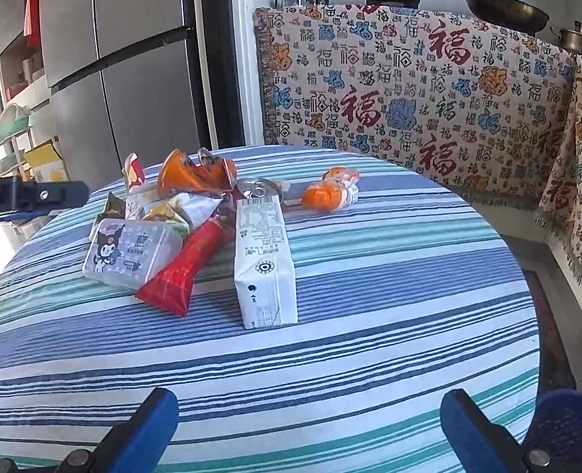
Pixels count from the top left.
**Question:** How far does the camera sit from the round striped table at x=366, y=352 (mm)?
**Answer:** The depth is 197 mm.

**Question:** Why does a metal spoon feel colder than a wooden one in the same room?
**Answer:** Metal conducts heat away from your hand faster than wood does.

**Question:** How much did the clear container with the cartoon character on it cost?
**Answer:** The photo doesn't show a price, so I can't tell what the container cost.

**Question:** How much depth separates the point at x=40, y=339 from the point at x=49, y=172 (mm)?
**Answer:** It's 1262 mm deeper.

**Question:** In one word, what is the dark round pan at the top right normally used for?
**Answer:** Cooking

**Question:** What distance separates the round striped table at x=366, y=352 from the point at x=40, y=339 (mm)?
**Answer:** Approximately 288 mm.

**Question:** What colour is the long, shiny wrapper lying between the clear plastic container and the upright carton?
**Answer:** Red

